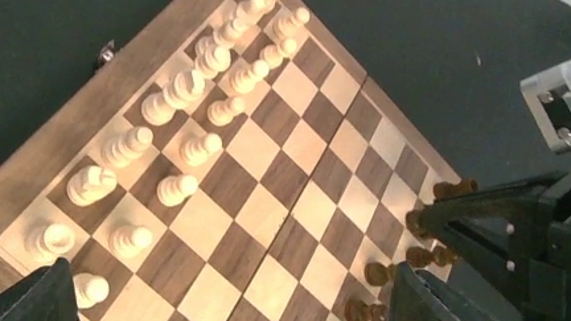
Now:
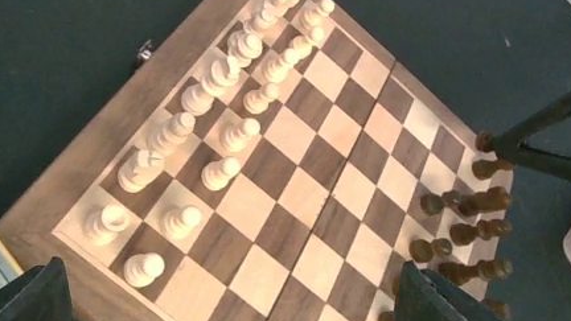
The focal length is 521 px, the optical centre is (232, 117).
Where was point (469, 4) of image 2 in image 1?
[445, 19]
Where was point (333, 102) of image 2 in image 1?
[300, 116]
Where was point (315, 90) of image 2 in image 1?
[282, 103]
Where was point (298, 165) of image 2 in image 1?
[259, 182]
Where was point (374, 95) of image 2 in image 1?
[343, 111]
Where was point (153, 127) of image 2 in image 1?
[110, 135]
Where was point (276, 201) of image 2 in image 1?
[234, 219]
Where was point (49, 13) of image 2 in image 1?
[5, 3]
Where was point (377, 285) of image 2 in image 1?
[329, 309]
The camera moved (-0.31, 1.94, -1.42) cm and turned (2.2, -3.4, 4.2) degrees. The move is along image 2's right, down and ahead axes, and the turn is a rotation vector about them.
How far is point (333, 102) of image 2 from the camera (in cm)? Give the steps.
Same point in image 1: (300, 116)
Lens distortion: small
With the camera's turn undone = (300, 116) rotated by (-2.2, 3.4, -4.2) degrees = (332, 130)
Disparity in y = 130 - 102 = 28 px
Pixels from centre = 130 - 117 = 13 px
Depth = (focal length * move down - pixels from centre * move ahead) / disparity = (521 * 1.94 - 13 * (-1.42)) / 28 = (1010.74 - (-18.46)) / 28 = 1029.2 / 28 = 36.8 cm
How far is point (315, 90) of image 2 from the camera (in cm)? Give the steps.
Same point in image 1: (282, 103)
Lens distortion: small
With the camera's turn undone = (282, 103) rotated by (-2.2, 3.4, -4.2) degrees = (313, 118)
Disparity in y = 118 - 90 = 28 px
Pixels from centre = 118 - 117 = 1 px
Depth = (focal length * move down - pixels from centre * move ahead) / disparity = (521 * 1.94 - 1 * (-1.42)) / 28 = (1010.74 - (-1.42)) / 28 = 1012.16 / 28 = 36.1 cm
